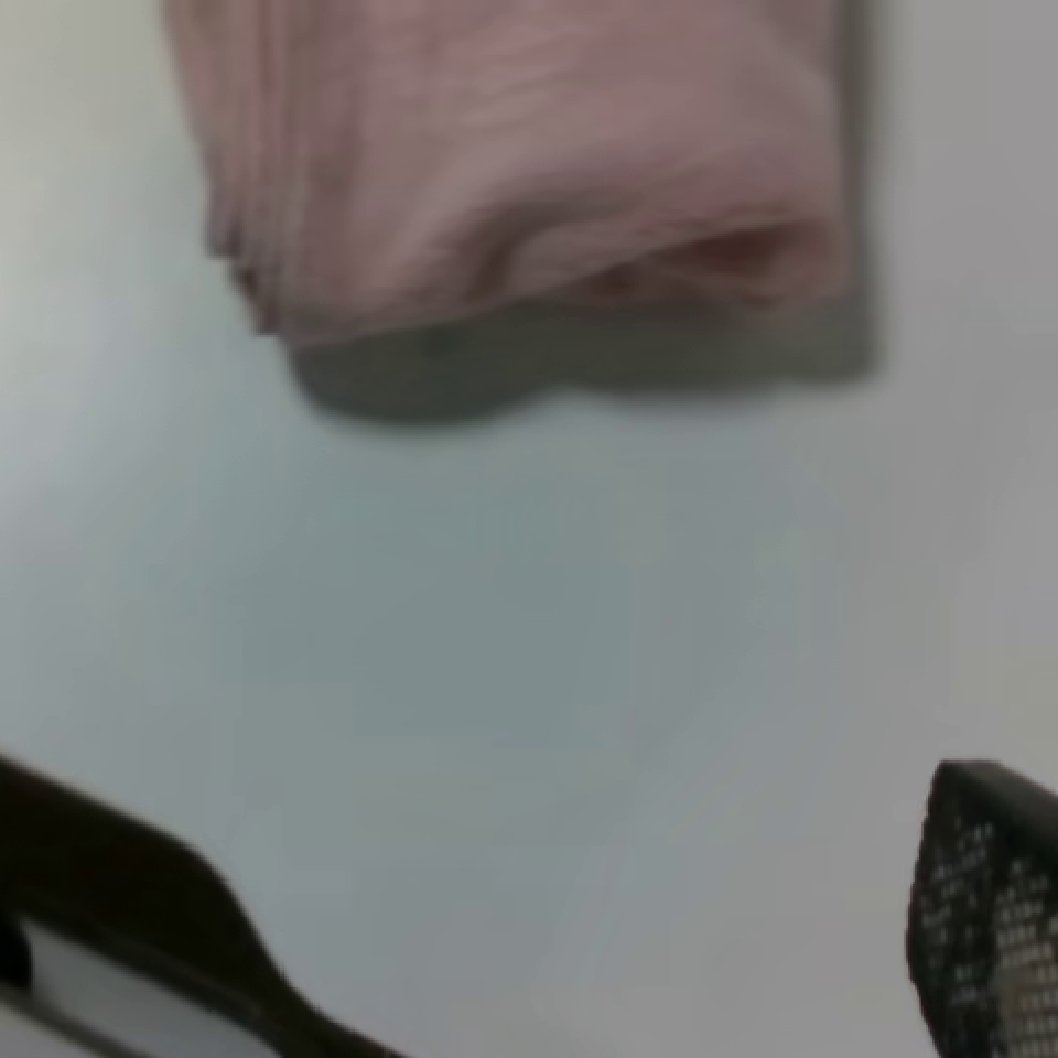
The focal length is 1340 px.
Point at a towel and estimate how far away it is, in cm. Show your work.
Position in the image: (530, 155)
Edge pixels: (206, 170), (840, 170)
Apparent span = 840 - 206 = 634 px
Real span: about 16.5 cm
Depth = focal length * real span / apparent span = 1340 * 16.5 / 634 = 34.9 cm
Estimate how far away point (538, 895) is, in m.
0.352
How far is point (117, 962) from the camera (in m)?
0.356
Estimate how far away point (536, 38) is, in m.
0.342
